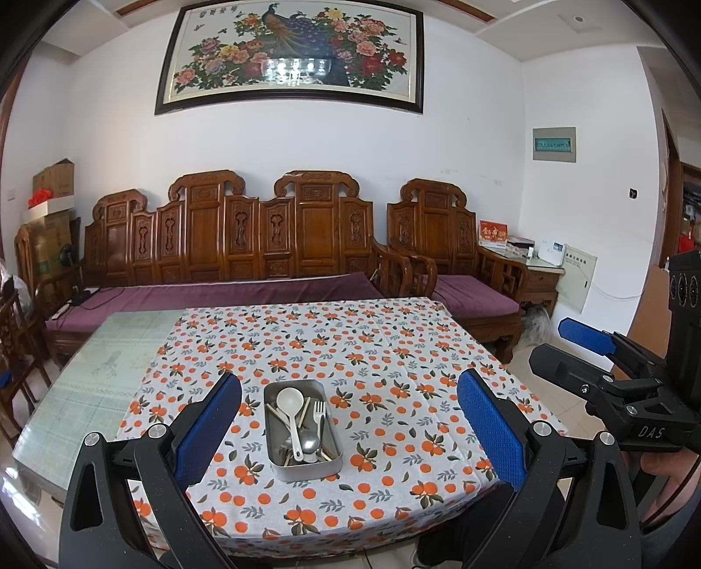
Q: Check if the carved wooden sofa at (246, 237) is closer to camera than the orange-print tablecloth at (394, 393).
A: No.
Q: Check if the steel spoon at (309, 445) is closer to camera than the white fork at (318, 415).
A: Yes.
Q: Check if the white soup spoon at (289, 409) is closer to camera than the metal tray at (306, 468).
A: No.
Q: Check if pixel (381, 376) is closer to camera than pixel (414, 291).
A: Yes.
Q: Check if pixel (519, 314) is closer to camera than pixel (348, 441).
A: No.
